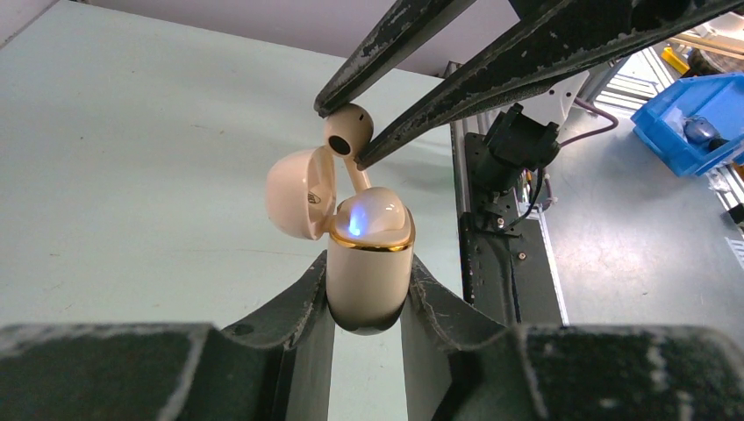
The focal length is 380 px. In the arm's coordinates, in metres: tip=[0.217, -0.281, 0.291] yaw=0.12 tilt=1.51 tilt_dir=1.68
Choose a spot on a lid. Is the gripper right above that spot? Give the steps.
Lid: at (301, 180)
Where the gripper would land: (325, 397)
Offset right in the picture ≈ -0.026 m
Offset up in the picture ≈ -0.015 m (measured parallel to the ground, though from here the point appears above the landing spot)
Picture right, in the arm's axes = (cos(yaw), sin(yaw)) = (cos(0.12), sin(0.12)) = (0.993, 0.120)
Picture up, in the arm's axes = (-sin(yaw), cos(yaw)) = (-0.120, 0.993)
Move = offset right × picture right + offset up × picture up = -0.026 × (0.993, 0.120) + (-0.015) × (-0.120, 0.993) = (-0.024, -0.018) m
New position = tip + move = (0.217, -0.281) + (-0.024, -0.018) = (0.193, -0.299) m
Length of the move = √((-0.024)² + (-0.018)²) = 0.030 m
Lined up (within 0.02 m)? 0.030 ≥ 0.02, so no
